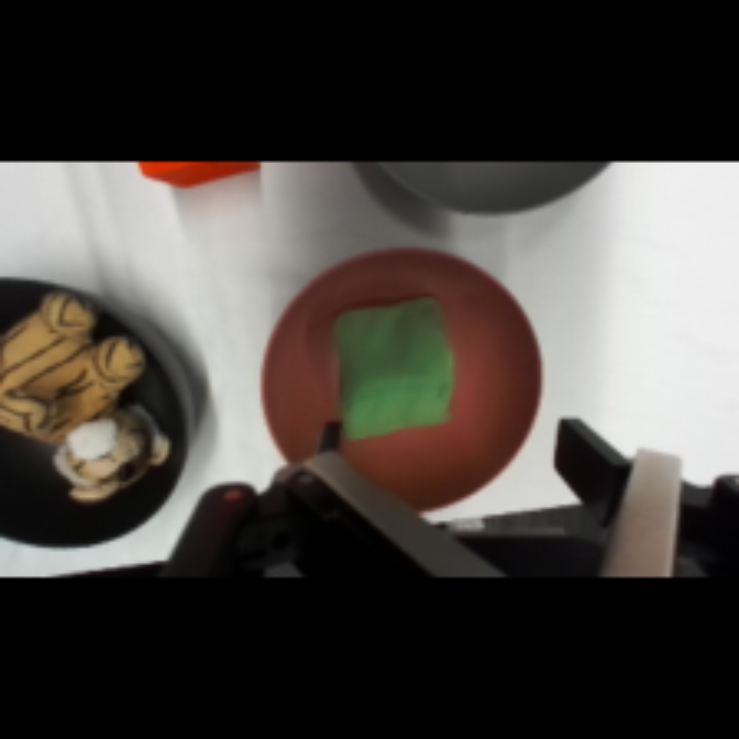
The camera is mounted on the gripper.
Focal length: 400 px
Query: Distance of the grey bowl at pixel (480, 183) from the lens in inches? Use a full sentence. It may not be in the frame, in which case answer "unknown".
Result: The z-distance from the camera to the grey bowl at pixel (480, 183) is 10.0 inches.
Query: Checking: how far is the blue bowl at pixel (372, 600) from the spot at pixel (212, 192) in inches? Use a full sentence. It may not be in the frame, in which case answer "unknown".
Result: unknown
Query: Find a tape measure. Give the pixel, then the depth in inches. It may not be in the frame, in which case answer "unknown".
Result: unknown
